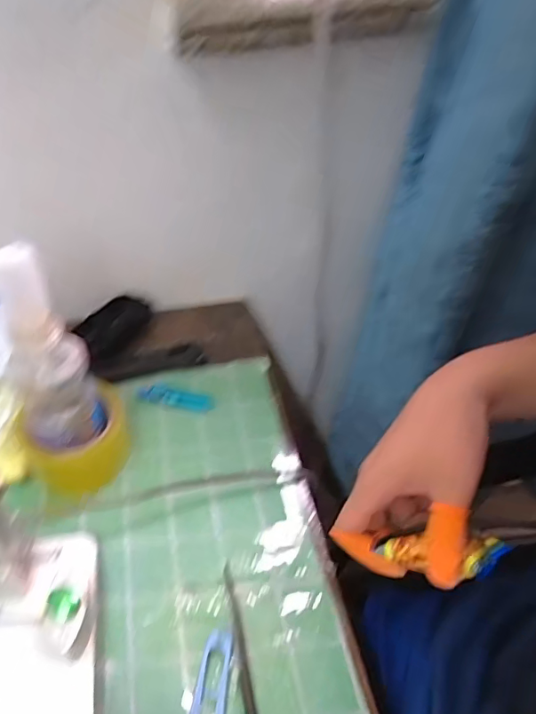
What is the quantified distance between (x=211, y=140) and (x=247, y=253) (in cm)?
13.8

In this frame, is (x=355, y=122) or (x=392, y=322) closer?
(x=355, y=122)

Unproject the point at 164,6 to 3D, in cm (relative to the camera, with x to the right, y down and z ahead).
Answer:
(-8.5, -26.3, 43.9)

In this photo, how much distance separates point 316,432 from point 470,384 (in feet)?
1.399

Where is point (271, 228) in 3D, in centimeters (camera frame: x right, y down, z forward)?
(-0.3, -13.9, 62.5)

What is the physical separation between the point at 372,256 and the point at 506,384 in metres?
0.274

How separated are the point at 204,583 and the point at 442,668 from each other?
0.640ft

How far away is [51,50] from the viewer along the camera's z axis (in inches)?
19.39

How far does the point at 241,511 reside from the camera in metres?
0.429

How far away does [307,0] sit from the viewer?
44.4cm

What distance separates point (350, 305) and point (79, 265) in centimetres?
34.6

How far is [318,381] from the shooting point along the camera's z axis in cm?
74.7

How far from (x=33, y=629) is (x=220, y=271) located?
0.475 meters

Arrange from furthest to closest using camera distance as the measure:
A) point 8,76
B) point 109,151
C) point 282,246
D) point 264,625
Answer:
point 282,246 > point 109,151 > point 8,76 > point 264,625

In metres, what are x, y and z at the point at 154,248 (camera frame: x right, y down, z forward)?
(-0.147, -0.131, 0.656)

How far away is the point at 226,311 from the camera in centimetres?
62.9

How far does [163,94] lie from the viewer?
518 mm

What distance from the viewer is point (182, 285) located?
68.5 centimetres

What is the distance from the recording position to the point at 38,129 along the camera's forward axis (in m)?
0.552

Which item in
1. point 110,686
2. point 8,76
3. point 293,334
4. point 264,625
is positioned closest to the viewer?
point 110,686

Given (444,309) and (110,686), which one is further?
(444,309)

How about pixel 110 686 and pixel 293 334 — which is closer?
pixel 110 686

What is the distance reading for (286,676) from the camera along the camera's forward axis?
1.076ft
